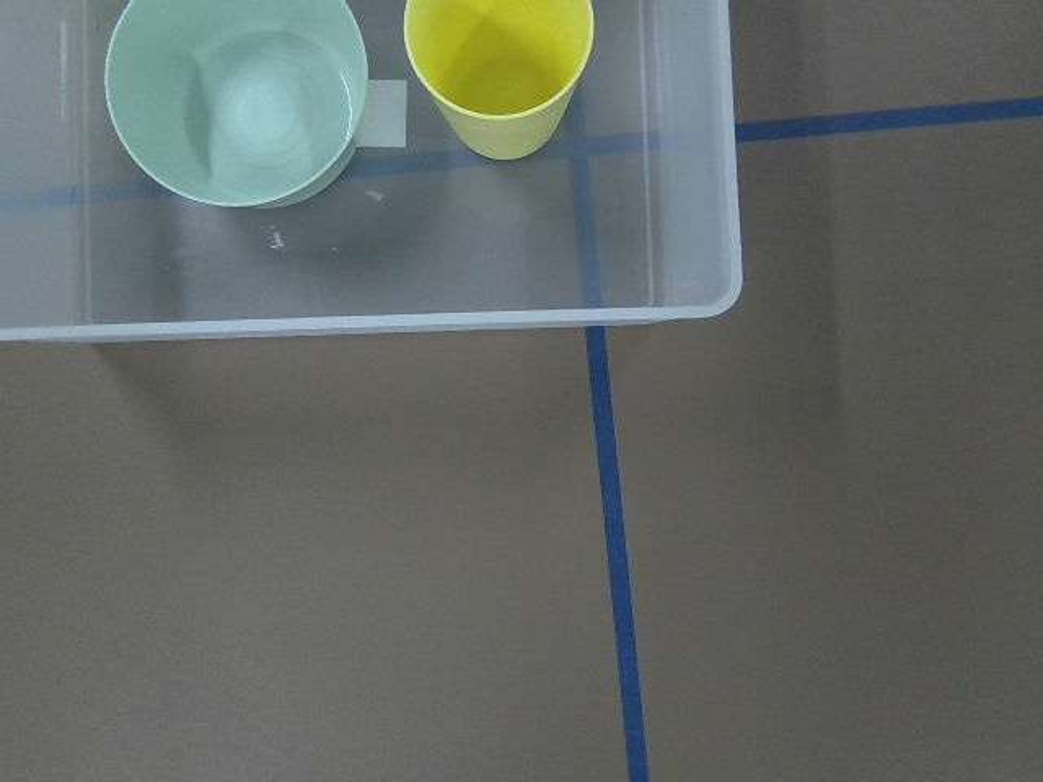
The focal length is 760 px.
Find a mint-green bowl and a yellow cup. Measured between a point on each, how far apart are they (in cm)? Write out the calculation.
Mint-green bowl: pixel (237, 96), depth ≈ 38.7 cm
Yellow cup: pixel (497, 74), depth ≈ 38.7 cm
Offset in the image plane ≈ 13.4 cm
Depth offset = 38.7 − 38.7 = 0.0 cm
Total distance = √(offset in the image plane² + depth offset²) = √(13.4² + 0.0²) = 13.4 cm
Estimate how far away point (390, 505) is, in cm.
38.4
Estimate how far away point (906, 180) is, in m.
0.388
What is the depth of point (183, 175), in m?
0.369
